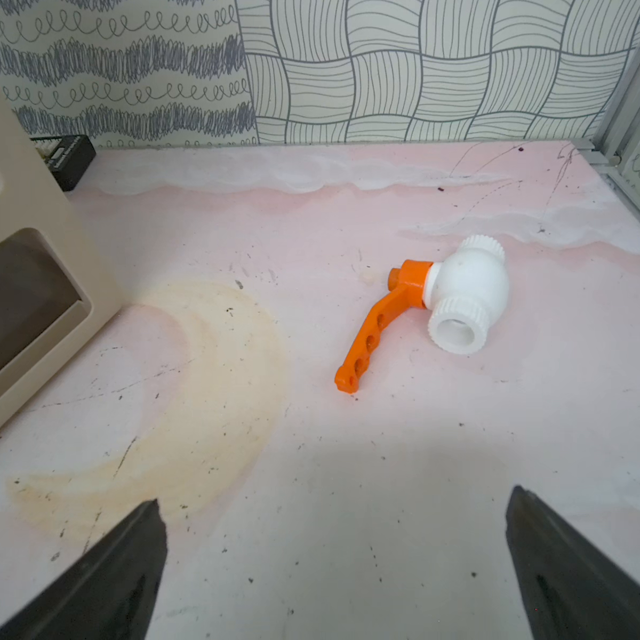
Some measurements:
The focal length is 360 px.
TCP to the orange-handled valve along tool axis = 13.9 cm
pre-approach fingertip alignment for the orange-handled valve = right 4.3 cm; up 0.9 cm
